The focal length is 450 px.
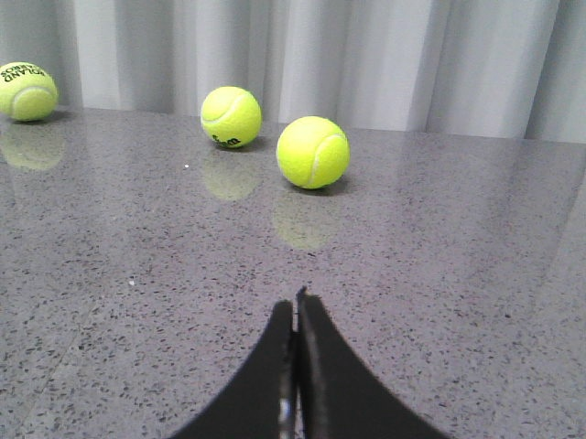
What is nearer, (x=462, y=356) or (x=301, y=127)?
(x=462, y=356)

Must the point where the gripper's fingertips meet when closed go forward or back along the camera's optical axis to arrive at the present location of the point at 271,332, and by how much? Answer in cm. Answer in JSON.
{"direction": "back", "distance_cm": 2.2}

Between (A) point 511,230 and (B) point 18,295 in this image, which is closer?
(B) point 18,295

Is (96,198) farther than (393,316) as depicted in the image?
Yes

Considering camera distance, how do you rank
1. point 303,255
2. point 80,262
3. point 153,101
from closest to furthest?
point 80,262 → point 303,255 → point 153,101

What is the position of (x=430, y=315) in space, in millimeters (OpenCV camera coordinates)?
(82, 62, 264)

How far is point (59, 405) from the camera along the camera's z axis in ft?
0.62

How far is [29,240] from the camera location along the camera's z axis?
30.0 centimetres

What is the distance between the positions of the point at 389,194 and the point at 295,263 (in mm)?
161

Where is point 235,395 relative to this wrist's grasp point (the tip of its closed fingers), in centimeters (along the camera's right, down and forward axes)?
(-1.2, -0.2, -4.4)

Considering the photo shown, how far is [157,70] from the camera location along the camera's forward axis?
2.039ft

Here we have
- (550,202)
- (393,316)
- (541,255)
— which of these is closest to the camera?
(393,316)

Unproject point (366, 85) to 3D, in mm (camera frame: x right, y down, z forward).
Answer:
(107, -172, 631)

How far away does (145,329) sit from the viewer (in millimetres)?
234

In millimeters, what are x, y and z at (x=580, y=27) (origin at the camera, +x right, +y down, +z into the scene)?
(382, -239, 597)

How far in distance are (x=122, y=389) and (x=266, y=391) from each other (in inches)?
5.99

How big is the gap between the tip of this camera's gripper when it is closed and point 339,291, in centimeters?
16.5

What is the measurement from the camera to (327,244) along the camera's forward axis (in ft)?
1.08

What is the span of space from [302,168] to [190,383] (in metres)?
0.22

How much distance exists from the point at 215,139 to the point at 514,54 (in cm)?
41.2

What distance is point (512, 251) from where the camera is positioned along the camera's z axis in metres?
0.34

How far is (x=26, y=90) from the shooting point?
494 mm

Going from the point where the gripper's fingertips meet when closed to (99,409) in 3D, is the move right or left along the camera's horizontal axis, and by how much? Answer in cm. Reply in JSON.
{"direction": "left", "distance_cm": 8.2}

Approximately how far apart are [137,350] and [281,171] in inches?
10.44

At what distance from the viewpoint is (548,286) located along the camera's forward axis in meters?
0.30

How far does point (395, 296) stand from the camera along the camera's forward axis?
27.8 centimetres

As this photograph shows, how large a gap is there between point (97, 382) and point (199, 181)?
0.777 feet
